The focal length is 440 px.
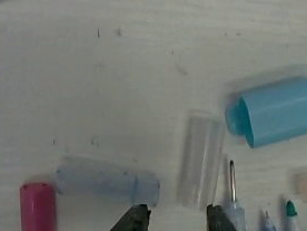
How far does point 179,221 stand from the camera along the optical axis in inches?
7.66

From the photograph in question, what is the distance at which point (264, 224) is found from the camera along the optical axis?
0.654 feet

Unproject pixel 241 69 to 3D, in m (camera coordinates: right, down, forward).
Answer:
(0.039, -0.020, 0.187)

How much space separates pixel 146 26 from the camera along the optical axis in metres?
0.18

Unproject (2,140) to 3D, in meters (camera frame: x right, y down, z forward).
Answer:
(-0.059, 0.010, 0.180)

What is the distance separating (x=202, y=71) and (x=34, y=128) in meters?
0.07

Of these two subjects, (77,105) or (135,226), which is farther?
(77,105)

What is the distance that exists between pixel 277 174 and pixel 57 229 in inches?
3.98

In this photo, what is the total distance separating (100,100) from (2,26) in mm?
46

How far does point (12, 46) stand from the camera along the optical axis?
17.5 centimetres

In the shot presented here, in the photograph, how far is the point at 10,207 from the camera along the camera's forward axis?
0.18 meters

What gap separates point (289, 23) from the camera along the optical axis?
187 millimetres

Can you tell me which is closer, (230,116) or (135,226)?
(135,226)

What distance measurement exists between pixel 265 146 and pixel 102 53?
82mm

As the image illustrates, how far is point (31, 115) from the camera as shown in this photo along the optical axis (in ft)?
0.59

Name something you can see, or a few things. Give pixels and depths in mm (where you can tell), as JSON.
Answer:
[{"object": "dark red cap", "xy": [36, 219], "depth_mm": 182}, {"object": "clear cap", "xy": [200, 160]}, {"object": "light blue cap", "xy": [281, 108], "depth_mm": 177}]

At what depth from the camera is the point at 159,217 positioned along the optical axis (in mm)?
193
